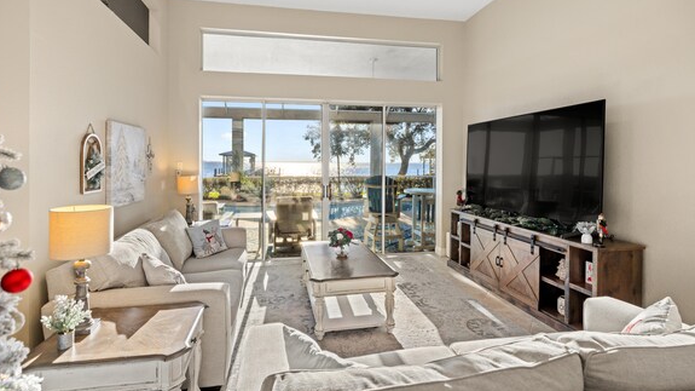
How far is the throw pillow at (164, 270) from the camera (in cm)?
227.7
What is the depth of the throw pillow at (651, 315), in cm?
138.6
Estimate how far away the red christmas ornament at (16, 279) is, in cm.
102.1
